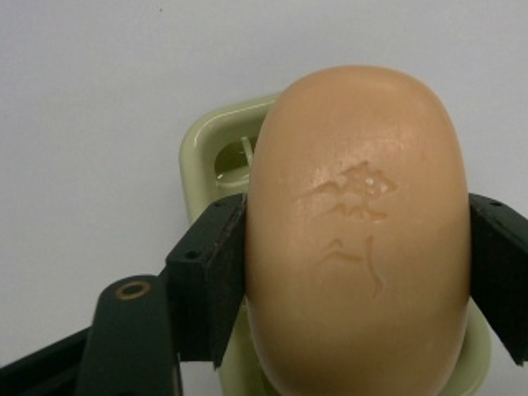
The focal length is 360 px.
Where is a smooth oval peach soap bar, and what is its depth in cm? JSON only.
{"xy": [357, 261], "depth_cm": 7.5}
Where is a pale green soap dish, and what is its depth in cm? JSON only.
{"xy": [218, 142], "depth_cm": 14.0}
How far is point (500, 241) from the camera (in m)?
0.08
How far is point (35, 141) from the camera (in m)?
0.17
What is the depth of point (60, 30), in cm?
19.3
